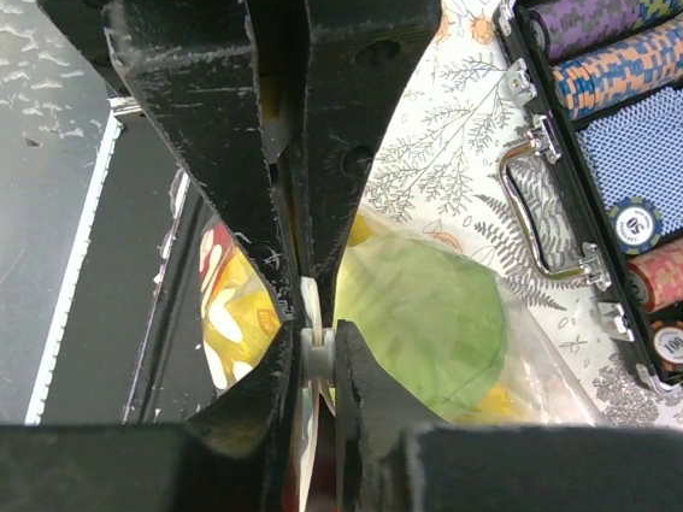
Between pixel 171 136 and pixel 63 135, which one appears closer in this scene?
pixel 171 136

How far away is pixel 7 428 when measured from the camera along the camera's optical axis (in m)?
0.033

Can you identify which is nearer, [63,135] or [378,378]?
[378,378]

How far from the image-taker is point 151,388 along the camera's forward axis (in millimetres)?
374

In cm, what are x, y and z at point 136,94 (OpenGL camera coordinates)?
(-3.3, 2.6, -8.3)

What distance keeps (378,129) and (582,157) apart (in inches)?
11.49

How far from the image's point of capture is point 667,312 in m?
0.384

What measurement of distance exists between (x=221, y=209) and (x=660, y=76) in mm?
359

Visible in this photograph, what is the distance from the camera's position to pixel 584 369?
15.57 inches

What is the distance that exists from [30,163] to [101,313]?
4.76 inches

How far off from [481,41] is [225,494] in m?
0.413

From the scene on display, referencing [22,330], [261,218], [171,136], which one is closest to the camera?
[171,136]

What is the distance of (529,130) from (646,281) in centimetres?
12.8

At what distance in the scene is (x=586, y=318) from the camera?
1.300 feet

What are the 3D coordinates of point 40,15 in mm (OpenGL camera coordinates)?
(-219, 176, -373)

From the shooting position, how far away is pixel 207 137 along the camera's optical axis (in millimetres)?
98

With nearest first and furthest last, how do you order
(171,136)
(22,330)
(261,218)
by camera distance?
(171,136) < (261,218) < (22,330)

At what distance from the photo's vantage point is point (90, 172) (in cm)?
37.2

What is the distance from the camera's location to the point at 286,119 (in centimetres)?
11.3

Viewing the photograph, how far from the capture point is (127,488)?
0.031 metres

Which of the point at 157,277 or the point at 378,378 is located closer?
the point at 378,378

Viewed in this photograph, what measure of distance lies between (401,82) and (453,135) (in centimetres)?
30.8

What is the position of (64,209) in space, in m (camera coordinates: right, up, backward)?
(-0.201, 0.034, -0.371)
